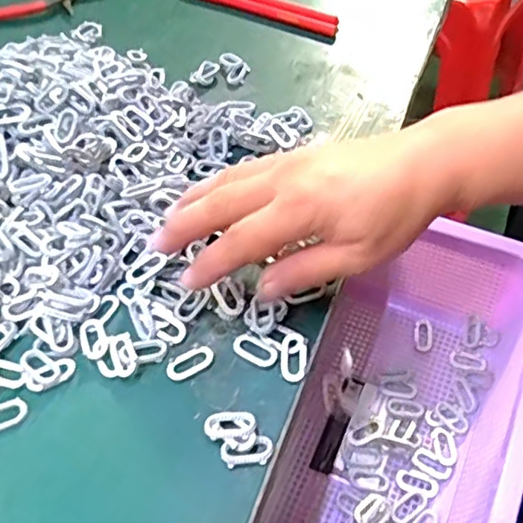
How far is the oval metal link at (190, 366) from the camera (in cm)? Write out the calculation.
Endpoints: (167, 376), (213, 352)
Real size ≈ 2.7 cm
Apparent size = √((213 − 167)² + (376 − 352)²) = 52 px
Focal length ≈ 590 px
Depth = focal length × real size ÷ apparent size = 590 × 2.7 ÷ 52 = 30.6 cm
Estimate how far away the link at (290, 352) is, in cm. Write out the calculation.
Endpoints: (294, 331), (292, 383)
Real size ≈ 2.7 cm
Apparent size = √((294 − 292)² + (383 − 331)²) = 52 px
Depth = focal length × real size ÷ apparent size = 590 × 2.7 ÷ 52 = 30.6 cm
